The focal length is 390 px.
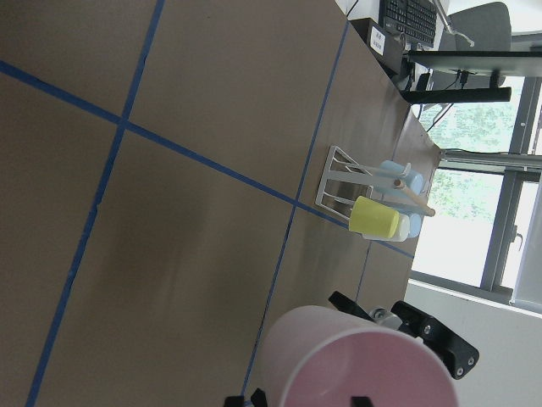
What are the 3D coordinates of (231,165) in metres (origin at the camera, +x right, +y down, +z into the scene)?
(-0.063, -0.064, 0.623)

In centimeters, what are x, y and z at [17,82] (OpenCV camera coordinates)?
(-24.7, -12.0, 38.0)

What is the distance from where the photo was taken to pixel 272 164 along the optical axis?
0.70 m

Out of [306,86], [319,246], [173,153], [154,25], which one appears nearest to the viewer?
[154,25]

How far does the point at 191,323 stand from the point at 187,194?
204mm

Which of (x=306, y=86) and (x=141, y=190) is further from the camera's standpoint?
(x=306, y=86)

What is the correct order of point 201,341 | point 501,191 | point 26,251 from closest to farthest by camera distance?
point 26,251 → point 201,341 → point 501,191

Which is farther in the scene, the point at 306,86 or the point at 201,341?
the point at 306,86

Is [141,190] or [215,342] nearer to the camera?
[141,190]

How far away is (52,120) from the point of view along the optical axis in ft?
1.35

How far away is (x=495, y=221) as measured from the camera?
254.6 cm

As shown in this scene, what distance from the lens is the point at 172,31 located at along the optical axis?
50.3 cm

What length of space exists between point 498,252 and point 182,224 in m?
2.51

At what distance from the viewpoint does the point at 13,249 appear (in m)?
0.40

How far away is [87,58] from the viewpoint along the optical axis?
0.43 m

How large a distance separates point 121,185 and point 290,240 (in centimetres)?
38.5

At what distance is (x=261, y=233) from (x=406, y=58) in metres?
0.81

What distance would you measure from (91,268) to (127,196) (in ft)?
0.31

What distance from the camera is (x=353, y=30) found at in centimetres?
84.1

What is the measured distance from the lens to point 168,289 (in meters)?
0.56

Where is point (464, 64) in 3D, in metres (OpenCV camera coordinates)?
(0.492, -0.362, 1.003)

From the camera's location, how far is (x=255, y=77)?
24.96 inches

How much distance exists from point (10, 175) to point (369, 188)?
0.81 meters
